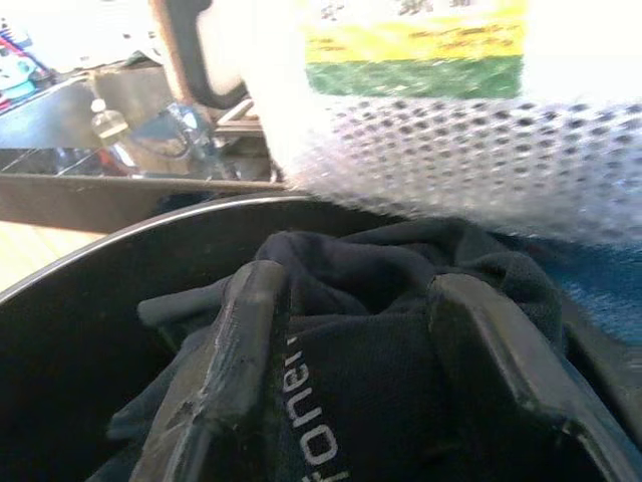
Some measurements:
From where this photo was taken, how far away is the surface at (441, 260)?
The surface at (441, 260) sits about 145 mm away.
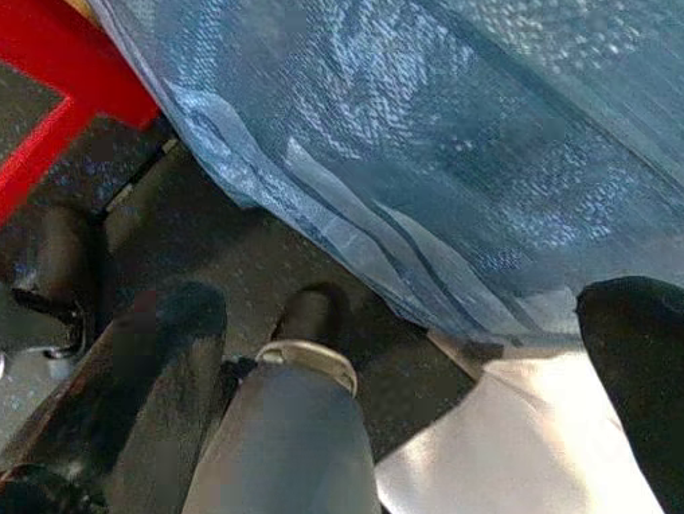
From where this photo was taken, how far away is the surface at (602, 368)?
The surface at (602, 368) sits about 96 mm away.
